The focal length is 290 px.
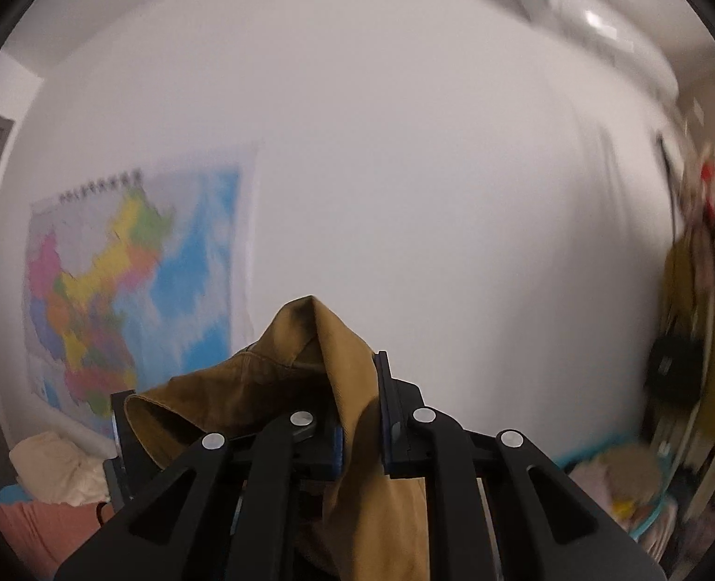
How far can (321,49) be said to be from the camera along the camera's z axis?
0.498 meters

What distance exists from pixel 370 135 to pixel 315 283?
305mm

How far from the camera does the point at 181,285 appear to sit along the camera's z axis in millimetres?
506

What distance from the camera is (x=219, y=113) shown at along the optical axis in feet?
1.635

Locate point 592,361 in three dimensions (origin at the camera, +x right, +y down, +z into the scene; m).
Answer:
(0.564, 0.168, 0.504)

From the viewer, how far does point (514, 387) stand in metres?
0.507

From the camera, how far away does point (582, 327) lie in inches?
20.04

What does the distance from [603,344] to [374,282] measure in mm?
593

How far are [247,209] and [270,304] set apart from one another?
0.185 meters

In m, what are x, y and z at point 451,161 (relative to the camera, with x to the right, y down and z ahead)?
(0.183, -0.254, 0.504)

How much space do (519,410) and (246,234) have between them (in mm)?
658

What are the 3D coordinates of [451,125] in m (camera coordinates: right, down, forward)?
(0.193, -0.340, 0.501)

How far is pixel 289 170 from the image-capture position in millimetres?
502

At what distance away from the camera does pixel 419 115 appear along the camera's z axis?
0.501 meters

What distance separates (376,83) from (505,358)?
631mm

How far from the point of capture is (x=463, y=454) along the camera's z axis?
0.063m

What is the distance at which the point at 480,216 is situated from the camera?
20.16 inches

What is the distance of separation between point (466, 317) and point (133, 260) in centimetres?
72.3
